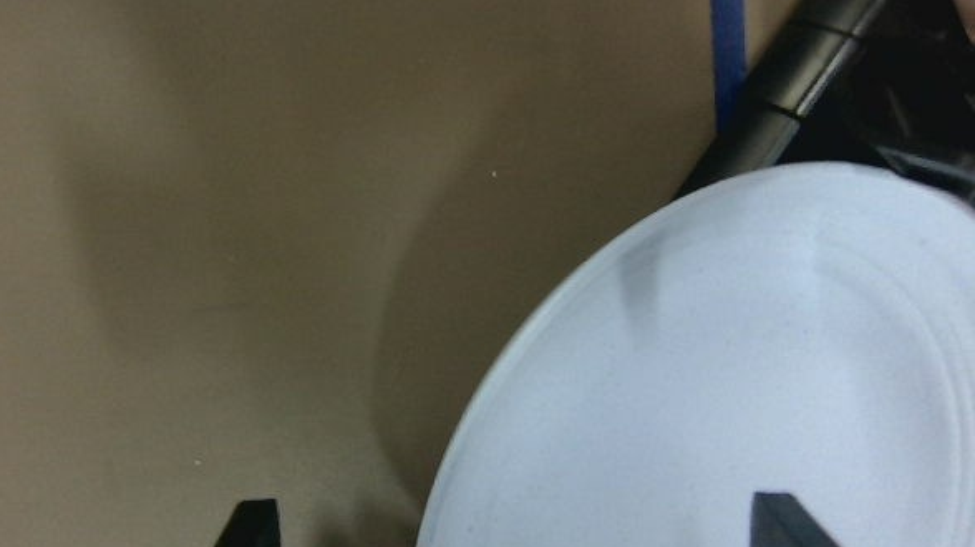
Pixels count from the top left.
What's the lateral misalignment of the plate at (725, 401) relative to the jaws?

0.062 m right

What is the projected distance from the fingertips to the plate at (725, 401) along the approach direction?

0.050 m

